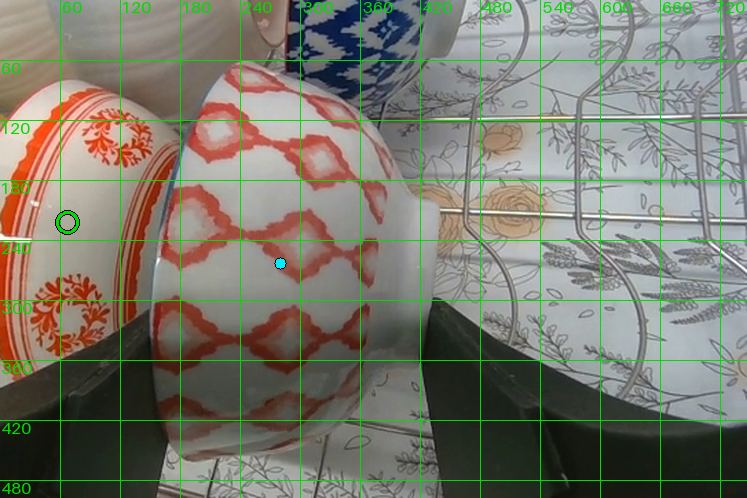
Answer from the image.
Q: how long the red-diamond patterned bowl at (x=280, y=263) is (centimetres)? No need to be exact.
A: 9 centimetres
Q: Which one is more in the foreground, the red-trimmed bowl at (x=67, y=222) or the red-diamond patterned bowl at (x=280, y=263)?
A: The red-diamond patterned bowl
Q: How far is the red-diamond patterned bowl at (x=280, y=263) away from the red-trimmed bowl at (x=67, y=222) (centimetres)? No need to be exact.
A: 7 centimetres
